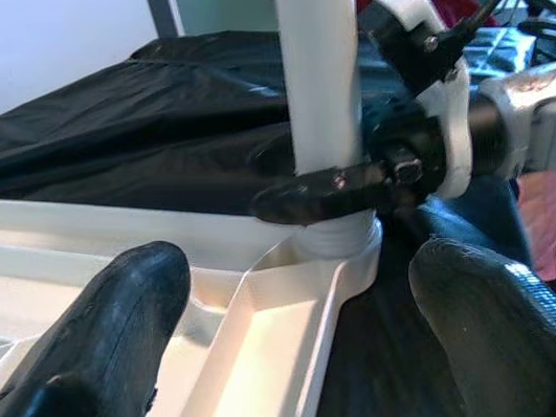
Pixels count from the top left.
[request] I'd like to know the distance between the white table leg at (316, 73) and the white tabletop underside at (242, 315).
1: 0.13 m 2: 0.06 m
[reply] 1
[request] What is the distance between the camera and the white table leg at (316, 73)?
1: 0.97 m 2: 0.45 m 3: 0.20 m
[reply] 3
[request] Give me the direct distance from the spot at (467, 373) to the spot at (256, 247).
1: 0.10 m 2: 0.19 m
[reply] 2
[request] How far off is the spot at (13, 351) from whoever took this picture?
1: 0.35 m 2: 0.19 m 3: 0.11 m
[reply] 2
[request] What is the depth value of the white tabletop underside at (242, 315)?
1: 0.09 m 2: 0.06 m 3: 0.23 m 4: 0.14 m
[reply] 3
